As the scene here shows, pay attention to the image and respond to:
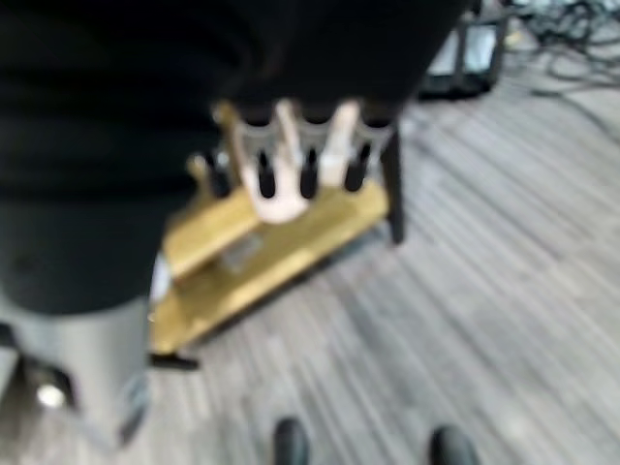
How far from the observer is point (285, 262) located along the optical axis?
0.61 metres

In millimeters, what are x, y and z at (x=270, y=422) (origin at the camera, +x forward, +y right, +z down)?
(591, -47, 339)

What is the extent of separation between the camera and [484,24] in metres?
0.64

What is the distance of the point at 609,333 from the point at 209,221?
648 mm

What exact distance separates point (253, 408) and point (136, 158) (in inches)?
25.55

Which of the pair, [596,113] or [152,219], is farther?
[596,113]

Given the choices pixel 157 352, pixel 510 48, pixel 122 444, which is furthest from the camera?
pixel 510 48

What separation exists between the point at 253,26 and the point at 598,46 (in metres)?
1.06

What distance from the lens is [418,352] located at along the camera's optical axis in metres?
0.56

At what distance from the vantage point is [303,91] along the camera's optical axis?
0.301 ft

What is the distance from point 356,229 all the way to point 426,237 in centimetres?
17.5

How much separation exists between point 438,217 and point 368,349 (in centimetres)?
32.3

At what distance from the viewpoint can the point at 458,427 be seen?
49.4 centimetres

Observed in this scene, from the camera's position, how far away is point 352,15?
6.9 cm

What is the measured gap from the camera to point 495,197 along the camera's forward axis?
2.118ft

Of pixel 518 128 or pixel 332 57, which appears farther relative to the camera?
pixel 518 128

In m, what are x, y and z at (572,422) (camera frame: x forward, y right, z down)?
(0.450, 0.413, 0.262)

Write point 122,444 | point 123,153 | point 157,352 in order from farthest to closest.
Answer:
1. point 157,352
2. point 122,444
3. point 123,153

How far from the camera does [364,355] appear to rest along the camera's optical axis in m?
0.59

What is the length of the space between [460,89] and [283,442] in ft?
2.81

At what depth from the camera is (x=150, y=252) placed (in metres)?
0.09

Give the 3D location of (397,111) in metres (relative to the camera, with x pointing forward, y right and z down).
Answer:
(0.109, 0.037, -0.048)

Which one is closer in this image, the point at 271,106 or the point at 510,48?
the point at 271,106
